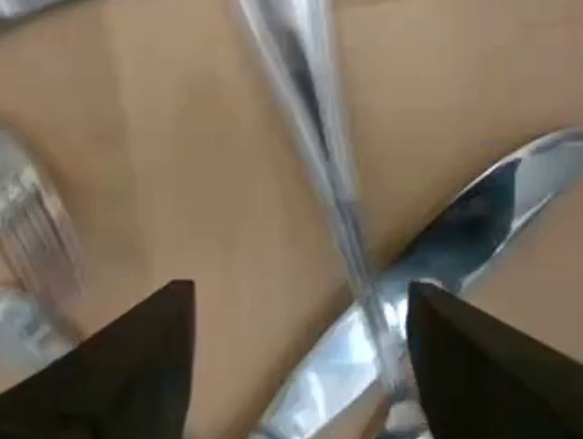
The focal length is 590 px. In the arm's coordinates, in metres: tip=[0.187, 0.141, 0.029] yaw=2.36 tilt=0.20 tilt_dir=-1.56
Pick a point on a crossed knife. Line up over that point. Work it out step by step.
Crossed knife: at (446, 263)
Spot straight below the gripper: (313, 243)
Gap right in the picture ≈ 0.031 m
Gap up in the picture ≈ -0.003 m
Picture right, in the arm's axes = (cos(yaw), sin(yaw)) = (cos(2.36), sin(2.36)) = (-0.710, 0.704)
Picture up, in the arm's axes = (-sin(yaw), cos(yaw)) = (-0.704, -0.710)
Move = gap right × picture right + gap up × picture up = 0.031 × (-0.710, 0.704) + (-0.003) × (-0.704, -0.710) = (-0.020, 0.024) m
Goal = tip + move = (0.187, 0.141) + (-0.020, 0.024) = (0.167, 0.165) m
Distance to move = √((-0.020)² + 0.024²) = 0.031 m
Lined up before the move (within 0.02 m)? 0.031 ≥ 0.02, so no
